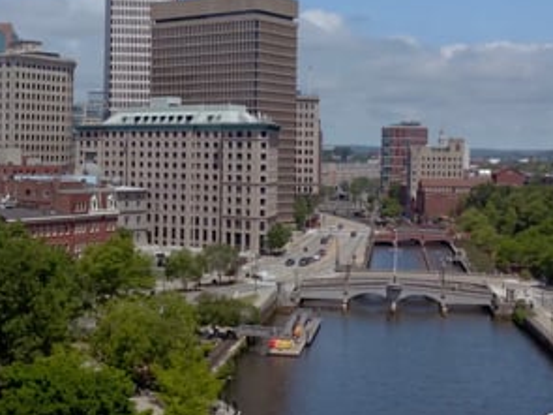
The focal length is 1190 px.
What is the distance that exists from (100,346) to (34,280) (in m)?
9.48

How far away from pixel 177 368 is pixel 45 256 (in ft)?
39.4

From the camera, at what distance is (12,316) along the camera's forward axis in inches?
2470

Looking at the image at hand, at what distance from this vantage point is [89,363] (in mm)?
76223

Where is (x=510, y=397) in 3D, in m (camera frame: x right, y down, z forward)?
(15.45, 12.55, 80.60)

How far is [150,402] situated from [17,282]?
11734mm

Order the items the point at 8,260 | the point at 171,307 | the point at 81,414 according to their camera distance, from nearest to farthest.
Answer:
the point at 81,414, the point at 8,260, the point at 171,307

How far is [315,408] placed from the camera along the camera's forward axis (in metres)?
75.5

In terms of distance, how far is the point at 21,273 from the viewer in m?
63.8

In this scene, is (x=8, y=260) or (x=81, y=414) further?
(x=8, y=260)

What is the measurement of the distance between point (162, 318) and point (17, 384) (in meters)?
24.3

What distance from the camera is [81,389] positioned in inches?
1813

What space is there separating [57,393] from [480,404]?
39.2 meters

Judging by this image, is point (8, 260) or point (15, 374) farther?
point (8, 260)

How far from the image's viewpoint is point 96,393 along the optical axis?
46.3 metres

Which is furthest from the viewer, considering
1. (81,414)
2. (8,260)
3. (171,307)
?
(171,307)

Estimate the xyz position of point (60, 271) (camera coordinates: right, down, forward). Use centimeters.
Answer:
(-1291, 384, 7049)

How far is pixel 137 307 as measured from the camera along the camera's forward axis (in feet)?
242

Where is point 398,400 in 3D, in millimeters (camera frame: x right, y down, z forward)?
(7853, 12537, 78288)

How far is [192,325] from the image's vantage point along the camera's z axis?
75415mm

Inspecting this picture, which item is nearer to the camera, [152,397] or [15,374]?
[15,374]

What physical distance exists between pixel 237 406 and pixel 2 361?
58.4ft

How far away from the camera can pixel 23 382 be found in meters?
47.5
